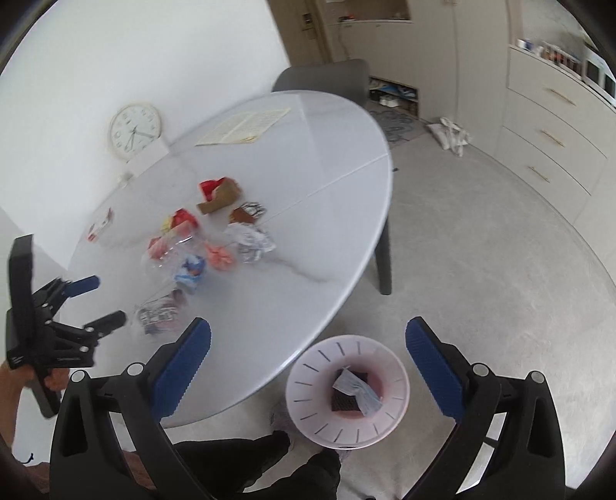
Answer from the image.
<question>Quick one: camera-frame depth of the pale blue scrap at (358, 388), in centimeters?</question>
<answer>56.0 centimeters</answer>
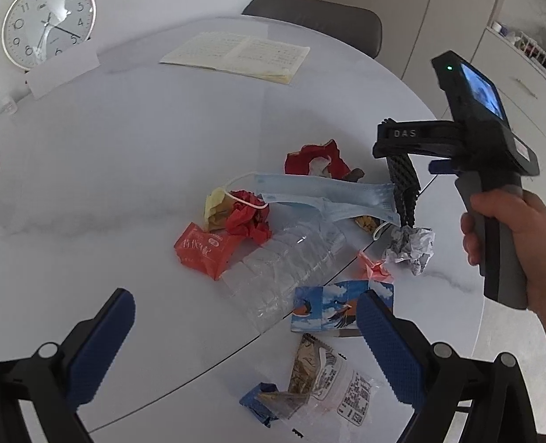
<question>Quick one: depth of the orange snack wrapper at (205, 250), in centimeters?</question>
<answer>26.9 centimeters</answer>
